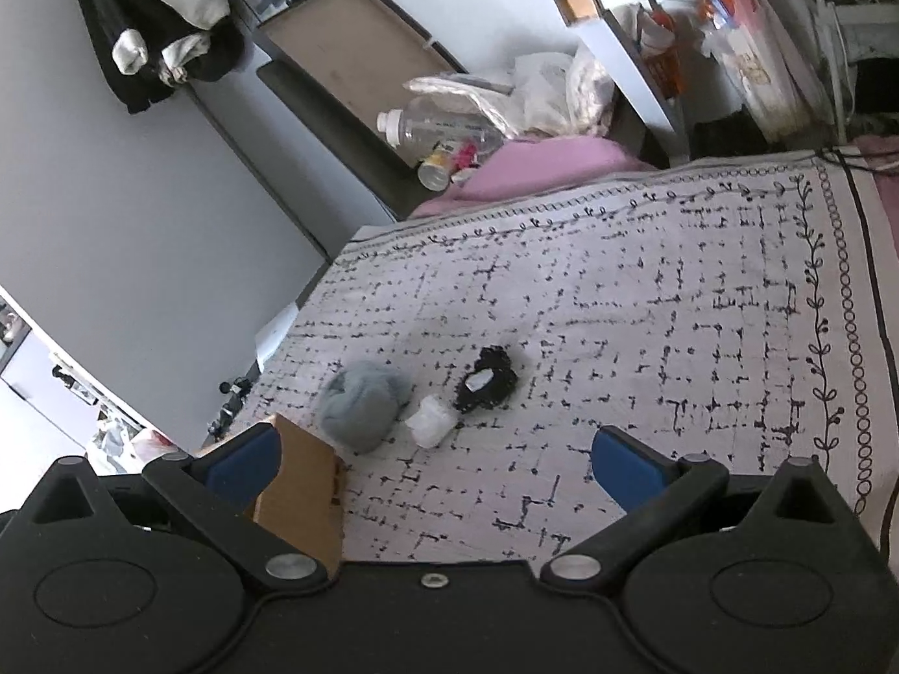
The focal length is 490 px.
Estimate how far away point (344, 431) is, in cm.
44.9
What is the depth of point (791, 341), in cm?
28.7
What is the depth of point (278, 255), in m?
1.74
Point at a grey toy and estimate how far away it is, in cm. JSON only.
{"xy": [361, 403], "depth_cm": 44.4}
